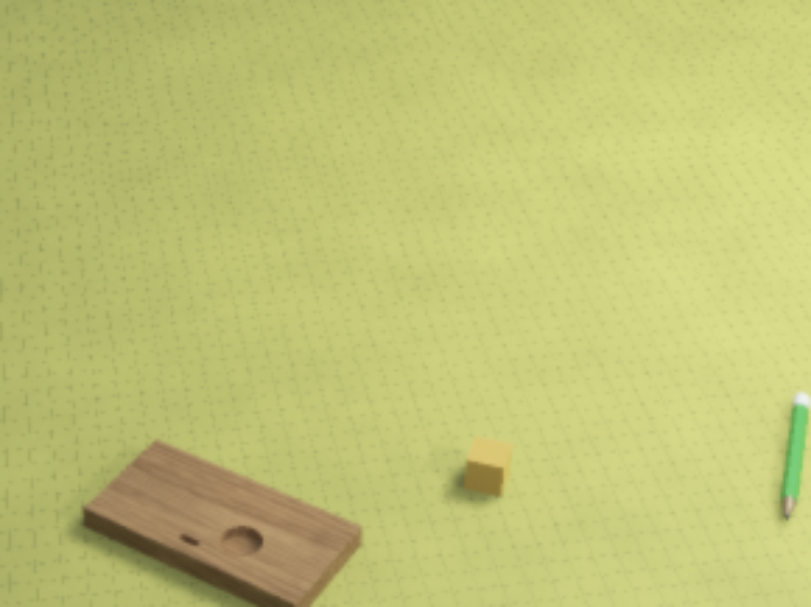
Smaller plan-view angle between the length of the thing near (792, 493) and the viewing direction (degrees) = 13
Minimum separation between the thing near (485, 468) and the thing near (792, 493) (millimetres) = 135
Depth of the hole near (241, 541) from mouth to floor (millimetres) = 6
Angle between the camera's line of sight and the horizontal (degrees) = 36
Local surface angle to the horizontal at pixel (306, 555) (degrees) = 0
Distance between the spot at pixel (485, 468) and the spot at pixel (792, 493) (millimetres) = 155
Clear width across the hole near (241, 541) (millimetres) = 21
